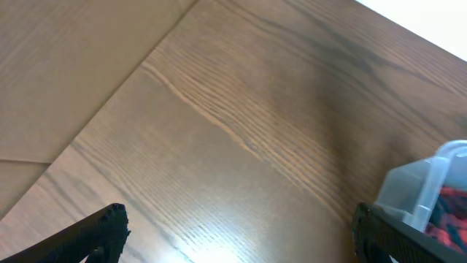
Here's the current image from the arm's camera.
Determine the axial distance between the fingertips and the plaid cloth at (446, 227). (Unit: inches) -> About 4.5 inches along the axis.
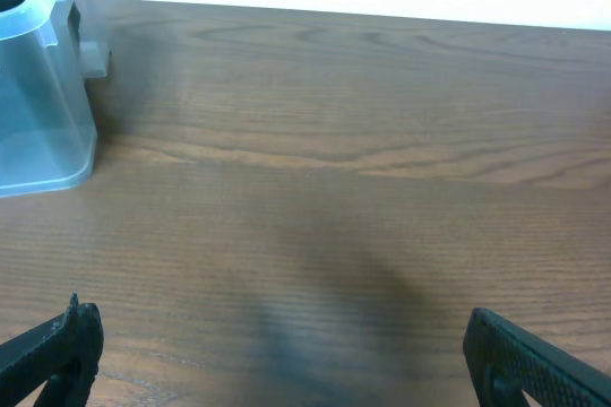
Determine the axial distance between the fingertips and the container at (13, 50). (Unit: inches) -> About 5.9 inches along the axis.
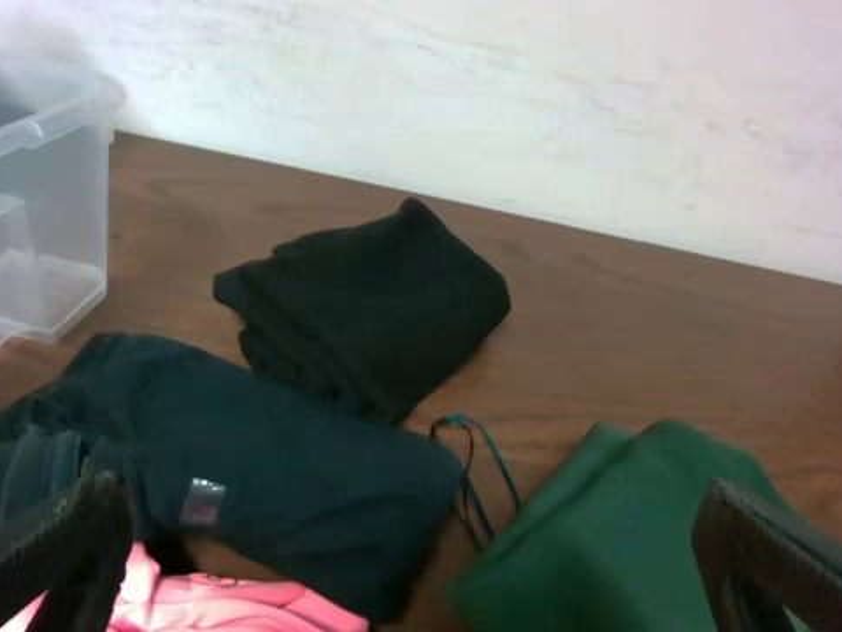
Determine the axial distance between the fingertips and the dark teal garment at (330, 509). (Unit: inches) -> About 4.2 inches along the axis.
